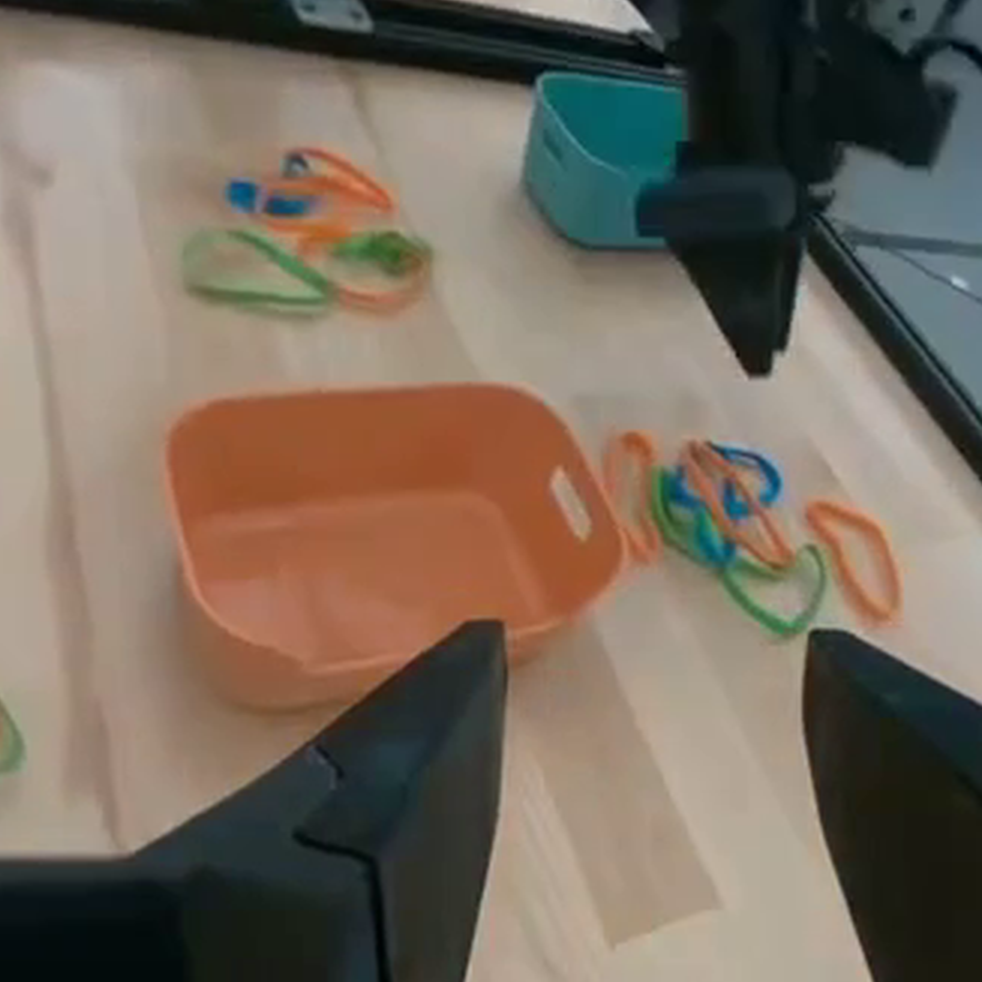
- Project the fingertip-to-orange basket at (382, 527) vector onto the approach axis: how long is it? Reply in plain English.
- The orange basket at (382, 527) is 10.8 inches ahead.
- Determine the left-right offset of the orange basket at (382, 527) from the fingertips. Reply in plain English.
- Probably 3.5 inches to the left.
